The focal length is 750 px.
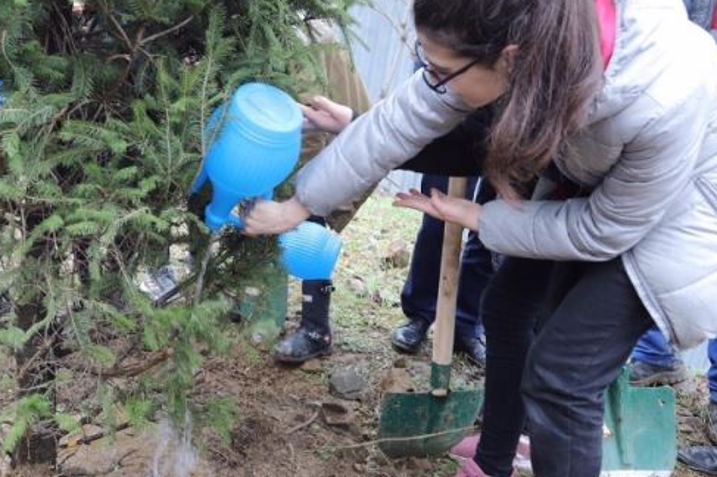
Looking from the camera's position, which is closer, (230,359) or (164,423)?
(164,423)

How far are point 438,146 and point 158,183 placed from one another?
3.11 ft

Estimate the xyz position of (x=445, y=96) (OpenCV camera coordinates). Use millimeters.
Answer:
(220, -366, 1954)

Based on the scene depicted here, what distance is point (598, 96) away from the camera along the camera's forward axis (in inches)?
65.3

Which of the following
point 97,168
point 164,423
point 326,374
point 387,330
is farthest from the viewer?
point 387,330

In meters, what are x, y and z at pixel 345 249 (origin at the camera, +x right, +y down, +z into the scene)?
(-0.11, 0.08, 5.68)

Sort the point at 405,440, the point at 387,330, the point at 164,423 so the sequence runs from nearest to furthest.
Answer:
the point at 164,423 → the point at 405,440 → the point at 387,330

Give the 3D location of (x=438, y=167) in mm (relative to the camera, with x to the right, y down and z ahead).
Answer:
(249, -227, 2412)

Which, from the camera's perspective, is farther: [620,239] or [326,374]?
[326,374]

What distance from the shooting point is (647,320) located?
2.12 metres

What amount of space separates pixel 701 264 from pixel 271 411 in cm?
171

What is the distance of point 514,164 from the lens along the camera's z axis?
1.68m

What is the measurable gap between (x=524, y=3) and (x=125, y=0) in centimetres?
87

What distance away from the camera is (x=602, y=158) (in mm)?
1824

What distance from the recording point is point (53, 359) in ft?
6.53

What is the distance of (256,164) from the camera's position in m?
1.74

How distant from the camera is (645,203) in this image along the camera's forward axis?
187cm

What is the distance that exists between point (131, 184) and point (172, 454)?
40.0 inches

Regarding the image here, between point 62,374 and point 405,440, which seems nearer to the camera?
point 62,374

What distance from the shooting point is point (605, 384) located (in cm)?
213

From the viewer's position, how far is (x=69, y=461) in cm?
238

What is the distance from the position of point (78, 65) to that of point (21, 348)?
80 centimetres

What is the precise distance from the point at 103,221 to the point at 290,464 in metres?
1.37
